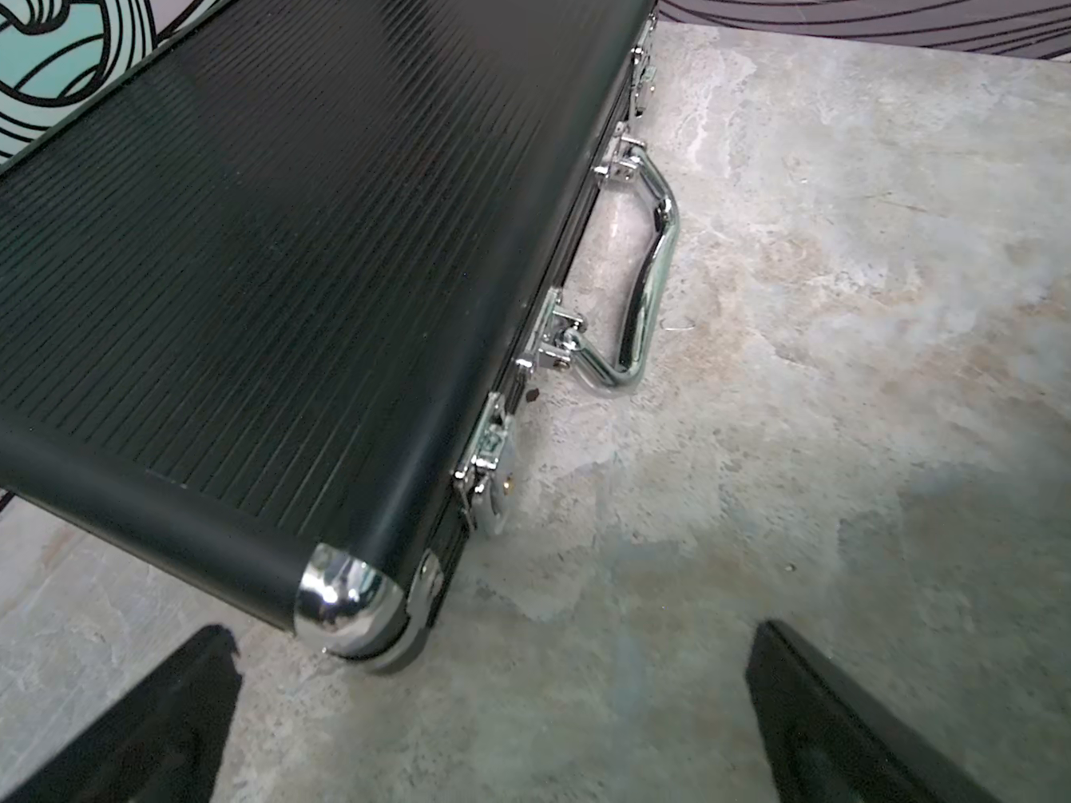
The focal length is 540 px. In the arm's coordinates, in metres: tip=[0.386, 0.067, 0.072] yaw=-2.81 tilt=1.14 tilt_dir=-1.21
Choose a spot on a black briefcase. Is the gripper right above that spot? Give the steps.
Black briefcase: pixel (249, 218)
Spot straight below the gripper: (511, 682)
Gap right in the picture ≈ -0.075 m
Gap up in the picture ≈ 0.110 m
Picture right, in the arm's axes = (cos(yaw), sin(yaw)) = (cos(-2.81), sin(-2.81)) = (-0.946, -0.326)
Picture up, in the arm's axes = (-sin(yaw), cos(yaw)) = (0.326, -0.946)
Move = gap right · picture right + gap up · picture up = -0.075 · (-0.946, -0.326) + 0.110 · (0.326, -0.946) = (0.107, -0.080) m
Goal = tip + move = (0.386, 0.067) + (0.107, -0.080) = (0.493, -0.013) m
Length of the move = √(0.107² + (-0.080)²) = 0.134 m
Lined up (within 0.02 m)? 0.134 ≥ 0.02, so no
